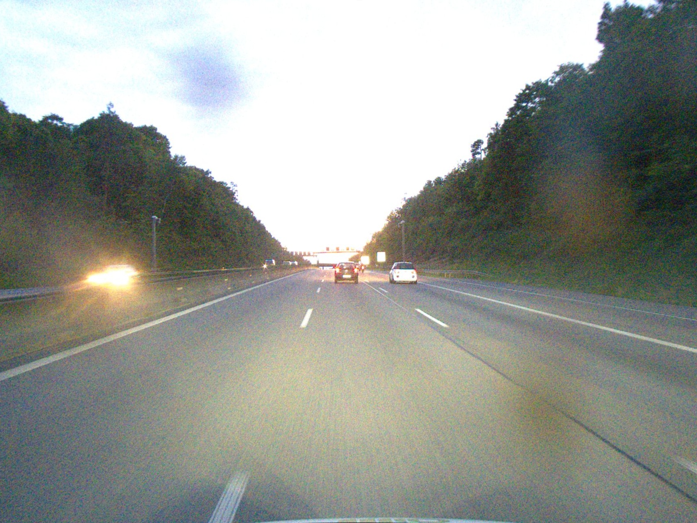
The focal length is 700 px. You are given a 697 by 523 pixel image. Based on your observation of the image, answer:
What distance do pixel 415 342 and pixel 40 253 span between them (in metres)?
74.0

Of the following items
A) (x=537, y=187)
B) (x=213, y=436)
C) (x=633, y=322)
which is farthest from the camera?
(x=537, y=187)

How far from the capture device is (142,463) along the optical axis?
210 inches

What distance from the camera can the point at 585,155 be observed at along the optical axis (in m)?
55.8

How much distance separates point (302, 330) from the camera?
50.7 ft

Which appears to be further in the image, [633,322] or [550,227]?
[550,227]

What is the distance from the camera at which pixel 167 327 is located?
16.1 meters

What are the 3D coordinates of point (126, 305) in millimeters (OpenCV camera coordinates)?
(-5484, 1037, 17481)

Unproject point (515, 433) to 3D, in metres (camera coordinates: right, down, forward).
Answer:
(1.50, 1.46, 6.29)

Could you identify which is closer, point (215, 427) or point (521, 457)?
point (521, 457)

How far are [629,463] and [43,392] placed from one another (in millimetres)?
6275

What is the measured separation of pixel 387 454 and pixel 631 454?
198 centimetres

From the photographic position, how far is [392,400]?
7.79 m

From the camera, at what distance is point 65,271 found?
74.2 meters

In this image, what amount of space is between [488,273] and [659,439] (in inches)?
2213

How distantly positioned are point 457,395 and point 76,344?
7.66 m

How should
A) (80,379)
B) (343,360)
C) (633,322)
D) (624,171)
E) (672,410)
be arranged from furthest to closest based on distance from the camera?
(624,171)
(633,322)
(343,360)
(80,379)
(672,410)

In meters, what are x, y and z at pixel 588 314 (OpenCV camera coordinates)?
(7.21, 1.51, 21.03)

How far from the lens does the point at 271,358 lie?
11030 mm

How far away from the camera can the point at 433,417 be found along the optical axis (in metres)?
6.91

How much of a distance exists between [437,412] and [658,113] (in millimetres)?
50618

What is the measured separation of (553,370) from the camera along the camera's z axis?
32.7 feet

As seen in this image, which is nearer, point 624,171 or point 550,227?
point 624,171
